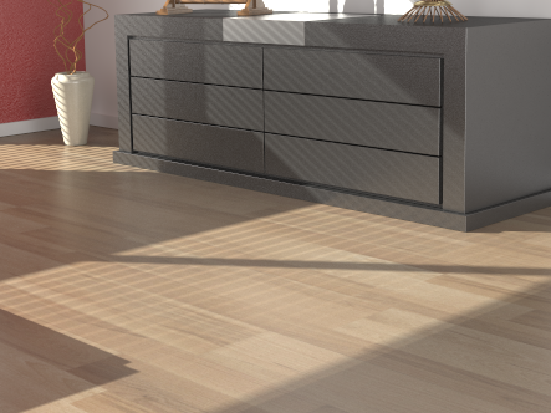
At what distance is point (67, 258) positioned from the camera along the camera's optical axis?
3.09 metres

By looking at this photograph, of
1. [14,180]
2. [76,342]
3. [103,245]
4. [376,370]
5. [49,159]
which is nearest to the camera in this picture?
[376,370]

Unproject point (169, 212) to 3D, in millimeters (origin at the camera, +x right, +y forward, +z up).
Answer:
(-349, 3629, -18)

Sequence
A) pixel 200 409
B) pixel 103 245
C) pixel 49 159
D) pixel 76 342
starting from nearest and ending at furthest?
pixel 200 409 → pixel 76 342 → pixel 103 245 → pixel 49 159

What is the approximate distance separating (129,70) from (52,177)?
536 millimetres

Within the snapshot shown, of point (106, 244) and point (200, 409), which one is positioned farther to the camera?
point (106, 244)

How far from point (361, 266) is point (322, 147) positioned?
0.81m

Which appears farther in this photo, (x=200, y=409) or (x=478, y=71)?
(x=478, y=71)

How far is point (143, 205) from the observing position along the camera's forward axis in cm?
373

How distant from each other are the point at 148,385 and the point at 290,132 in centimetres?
175

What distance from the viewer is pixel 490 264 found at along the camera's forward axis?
2983mm

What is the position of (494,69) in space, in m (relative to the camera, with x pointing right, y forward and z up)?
(0.66, 3.34, 0.42)

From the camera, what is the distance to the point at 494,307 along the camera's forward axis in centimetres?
262

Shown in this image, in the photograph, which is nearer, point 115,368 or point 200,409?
point 200,409

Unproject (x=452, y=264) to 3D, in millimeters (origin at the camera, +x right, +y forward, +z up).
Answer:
(470, 2986, -153)

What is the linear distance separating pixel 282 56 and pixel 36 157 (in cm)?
142

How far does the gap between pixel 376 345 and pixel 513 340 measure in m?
0.30

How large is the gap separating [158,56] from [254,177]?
0.67 metres

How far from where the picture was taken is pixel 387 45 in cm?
343

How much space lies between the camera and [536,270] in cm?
292

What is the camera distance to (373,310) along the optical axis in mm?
2614

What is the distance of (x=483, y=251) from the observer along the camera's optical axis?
122 inches

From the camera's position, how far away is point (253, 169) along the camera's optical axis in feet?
13.0
